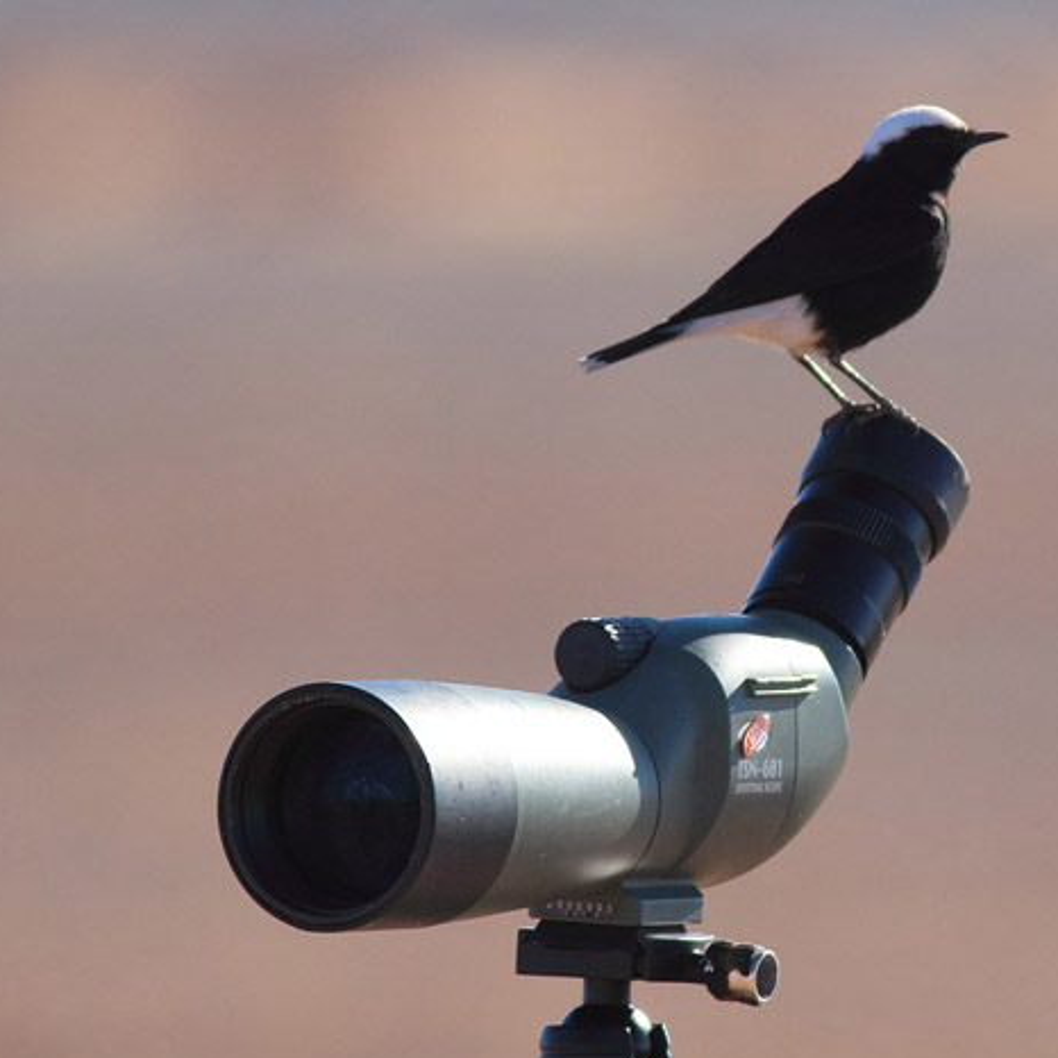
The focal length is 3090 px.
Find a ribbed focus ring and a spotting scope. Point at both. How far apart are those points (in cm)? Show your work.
Ribbed focus ring: pixel (861, 532), depth ≈ 105.9 cm
Spotting scope: pixel (600, 739), depth ≈ 90.0 cm
Difference in the image plane ≈ 10.2 cm
Depth difference = 105.9 − 90.0 = 15.9 cm
Total distance = √(difference in the image plane² + depth difference²) = √(10.2² + 15.9²) = 18.9 cm
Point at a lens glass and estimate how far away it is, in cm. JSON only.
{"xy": [346, 809], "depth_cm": 84.8}
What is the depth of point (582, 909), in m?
0.916
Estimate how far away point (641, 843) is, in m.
0.911
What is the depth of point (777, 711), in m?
0.965
